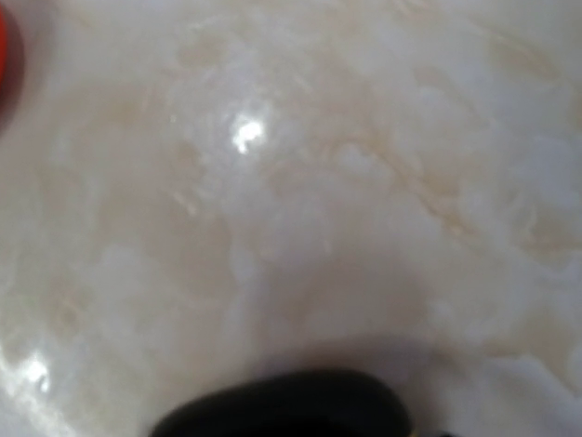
Find the distance between the point at x=154, y=34 and the camera. Give it in mm. A rough figure will do. Return JSON.
Answer: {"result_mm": 98}
what is distance of the point at x=231, y=334 to the camera
Give it in mm. A rough figure will do. Return JSON.
Answer: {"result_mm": 96}
Depth estimate for the point at x=233, y=176, please. Give it in mm. A rough figure will do. Return JSON.
Answer: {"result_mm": 97}
Work out how far the point at x=352, y=244 is from the point at x=154, y=34. Give it in mm. A rough figure will do. Return JSON.
Answer: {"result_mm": 62}
Estimate, in the real 3D scene, the distance from the point at x=485, y=29 to the point at x=442, y=170. Give it in mm. A rough figure will do. Return JSON.
Answer: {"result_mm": 35}
what is distance of the point at x=352, y=244 to the camera
Give it in mm. A rough figure will do. Return JSON.
Answer: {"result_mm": 96}
So how far away from us is the point at x=442, y=170 in this picture in mm? A rough figure will do. Return JSON.
Answer: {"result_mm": 97}
